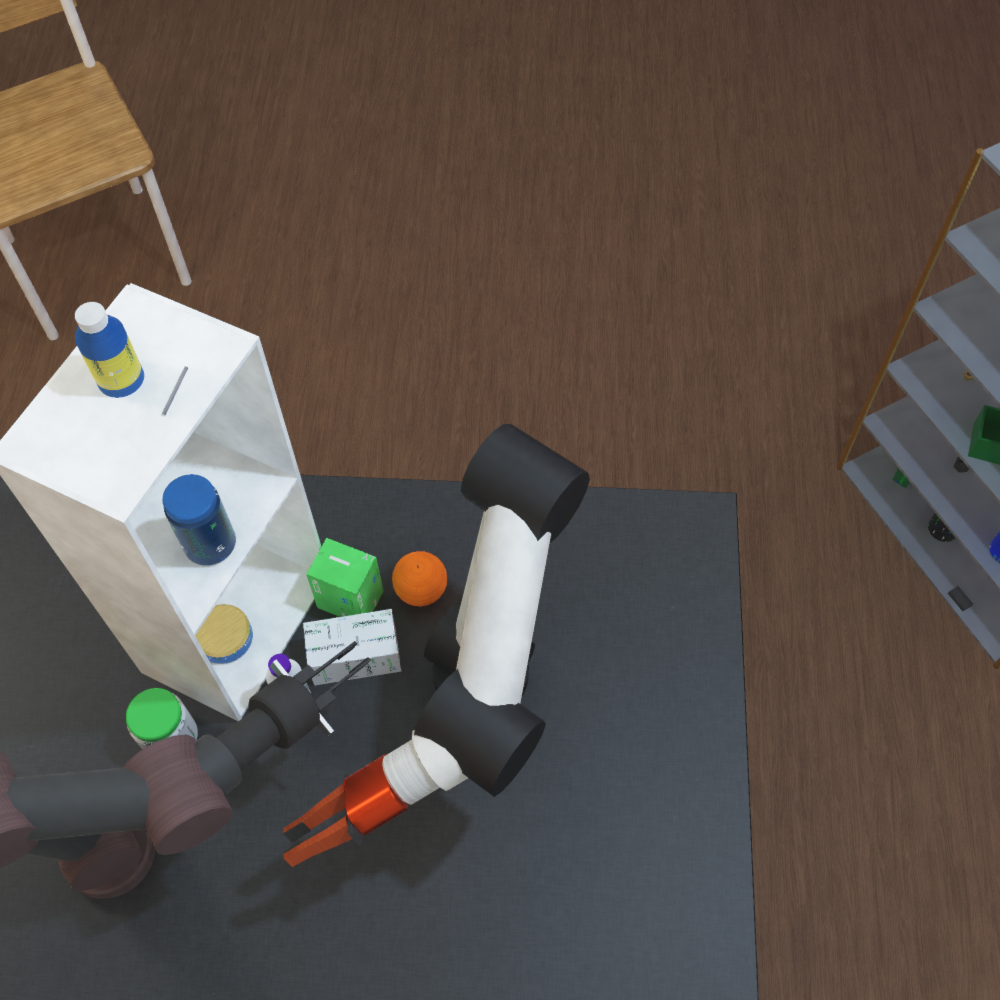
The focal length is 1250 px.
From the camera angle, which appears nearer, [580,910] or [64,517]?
[64,517]

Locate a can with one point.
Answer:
(225, 634)

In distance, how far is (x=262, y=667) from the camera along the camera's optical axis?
1.851 m

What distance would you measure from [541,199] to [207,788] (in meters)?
2.454

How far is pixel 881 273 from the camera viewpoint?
3412 mm

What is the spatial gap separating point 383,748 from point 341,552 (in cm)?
28.9

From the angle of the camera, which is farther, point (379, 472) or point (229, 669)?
point (379, 472)

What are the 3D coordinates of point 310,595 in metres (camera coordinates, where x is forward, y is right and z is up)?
(1.908, -0.290, -0.146)

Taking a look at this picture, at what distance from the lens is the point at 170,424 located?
4.390 ft

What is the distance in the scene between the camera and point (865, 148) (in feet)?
11.933

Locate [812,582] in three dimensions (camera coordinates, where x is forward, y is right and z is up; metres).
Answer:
(2.961, 0.741, -0.196)

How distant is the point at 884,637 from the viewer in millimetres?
2890

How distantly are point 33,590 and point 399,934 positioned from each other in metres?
0.775

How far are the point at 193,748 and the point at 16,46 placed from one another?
124.08 inches

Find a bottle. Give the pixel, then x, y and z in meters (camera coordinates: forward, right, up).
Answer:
(107, 351), at (1.287, -0.405, 0.153)

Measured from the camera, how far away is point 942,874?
2.628 m

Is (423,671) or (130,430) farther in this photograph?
(423,671)

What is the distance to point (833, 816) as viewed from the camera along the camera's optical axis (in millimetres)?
2690

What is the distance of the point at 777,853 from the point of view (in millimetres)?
2653
